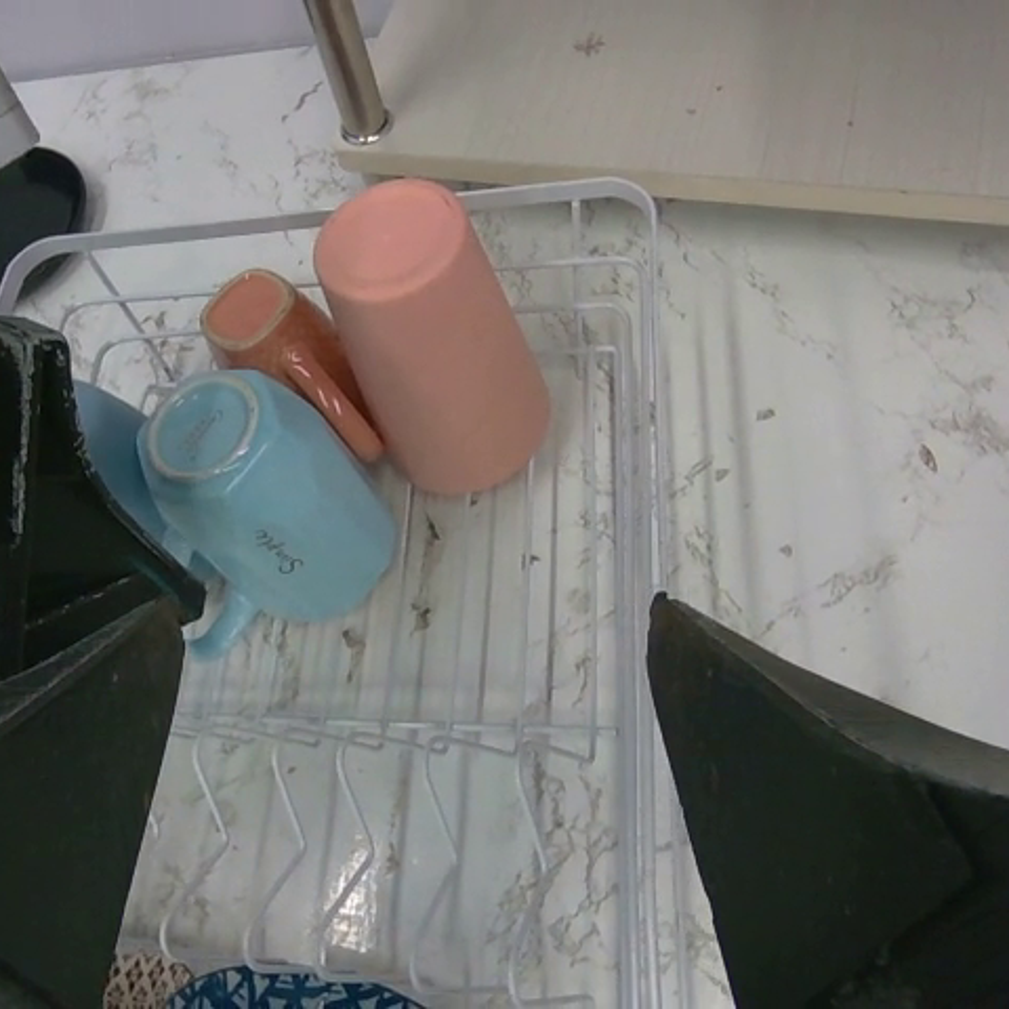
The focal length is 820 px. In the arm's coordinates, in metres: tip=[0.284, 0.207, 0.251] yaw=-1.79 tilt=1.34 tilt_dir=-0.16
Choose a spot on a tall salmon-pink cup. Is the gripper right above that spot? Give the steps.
Tall salmon-pink cup: pixel (427, 337)
Where the gripper would land: (545, 793)
Offset right in the image: about -0.019 m
Offset up in the image: about 0.145 m
Image right, in the arm's axes = (cos(yaw), sin(yaw)) = (cos(-1.79), sin(-1.79)) = (-0.217, -0.976)
Image up, in the arm's axes = (-sin(yaw), cos(yaw)) = (0.976, -0.217)
Move = offset right * image right + offset up * image up = -0.019 * (-0.217, -0.976) + 0.145 * (0.976, -0.217) = (0.146, -0.013) m
Goal = tip + move = (0.284, 0.207) + (0.146, -0.013) = (0.430, 0.194) m
Distance to move = sqrt(0.146^2 + (-0.013)^2) = 0.147 m
Lined up (within 0.02 m)? 0.147 >= 0.02, so no
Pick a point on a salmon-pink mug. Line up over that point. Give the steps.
Salmon-pink mug: pixel (289, 345)
Where the gripper would land: (545, 793)
Offset right in the image: about -0.089 m
Offset up in the image: about 0.177 m
Image right, in the arm's axes = (cos(yaw), sin(yaw)) = (cos(-1.79), sin(-1.79)) = (-0.217, -0.976)
Image up, in the arm's axes = (-sin(yaw), cos(yaw)) = (0.976, -0.217)
Move = offset right * image right + offset up * image up = -0.089 * (-0.217, -0.976) + 0.177 * (0.976, -0.217) = (0.192, 0.048) m
Goal = tip + move = (0.284, 0.207) + (0.192, 0.048) = (0.476, 0.255) m
Distance to move = sqrt(0.192^2 + 0.048^2) = 0.198 m
Already lined up (within 0.02 m)? 0.198 >= 0.02, so no
